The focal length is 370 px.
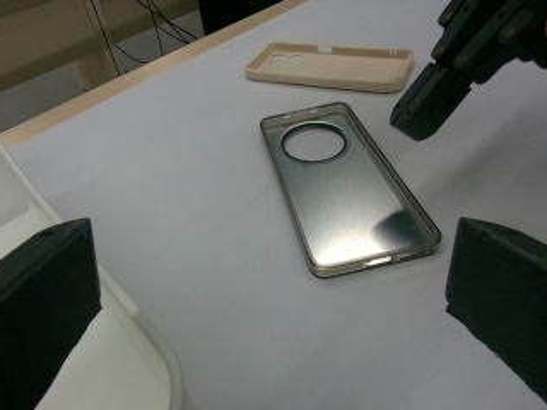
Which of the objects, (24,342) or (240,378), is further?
(240,378)

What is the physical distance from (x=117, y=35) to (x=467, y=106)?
161.3 centimetres

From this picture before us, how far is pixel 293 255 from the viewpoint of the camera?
0.767ft

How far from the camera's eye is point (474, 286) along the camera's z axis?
0.283 feet

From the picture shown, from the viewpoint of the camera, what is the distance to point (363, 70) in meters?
0.397

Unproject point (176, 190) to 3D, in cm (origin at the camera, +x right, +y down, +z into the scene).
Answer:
(-7.7, -1.1, 28.8)

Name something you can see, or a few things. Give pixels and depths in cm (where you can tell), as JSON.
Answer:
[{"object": "clear smoky phone case", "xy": [351, 193]}, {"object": "beige phone case", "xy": [329, 67], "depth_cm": 41.3}]

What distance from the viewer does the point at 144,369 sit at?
18.6 centimetres

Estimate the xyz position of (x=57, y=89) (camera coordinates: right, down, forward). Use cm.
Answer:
(-126.9, -67.8, 206.8)

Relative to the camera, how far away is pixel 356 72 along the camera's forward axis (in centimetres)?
39.7

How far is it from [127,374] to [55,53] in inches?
64.23

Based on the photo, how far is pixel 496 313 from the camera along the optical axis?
8.1cm

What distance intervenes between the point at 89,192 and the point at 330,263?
0.204m

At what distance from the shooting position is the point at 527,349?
0.246ft

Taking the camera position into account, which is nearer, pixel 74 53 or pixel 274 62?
pixel 274 62

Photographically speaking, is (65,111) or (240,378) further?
(65,111)

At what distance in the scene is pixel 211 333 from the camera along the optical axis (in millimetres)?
197

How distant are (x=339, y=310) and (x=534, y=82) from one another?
308mm
